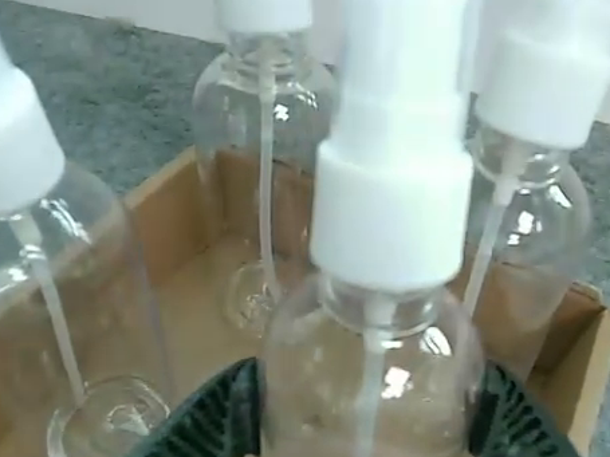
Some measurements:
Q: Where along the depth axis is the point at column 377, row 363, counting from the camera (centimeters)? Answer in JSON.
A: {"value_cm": 9.1}
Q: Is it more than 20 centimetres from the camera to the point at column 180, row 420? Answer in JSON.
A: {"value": false}
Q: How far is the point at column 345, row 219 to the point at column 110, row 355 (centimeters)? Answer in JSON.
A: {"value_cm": 8.1}
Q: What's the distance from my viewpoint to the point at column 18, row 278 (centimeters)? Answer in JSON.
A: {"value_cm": 11.5}
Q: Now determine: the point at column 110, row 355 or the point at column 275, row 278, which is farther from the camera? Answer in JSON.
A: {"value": "point at column 275, row 278"}
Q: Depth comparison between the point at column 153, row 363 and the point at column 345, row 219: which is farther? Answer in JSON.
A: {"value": "point at column 153, row 363"}
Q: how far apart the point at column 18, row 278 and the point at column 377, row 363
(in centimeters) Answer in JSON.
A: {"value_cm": 6.8}
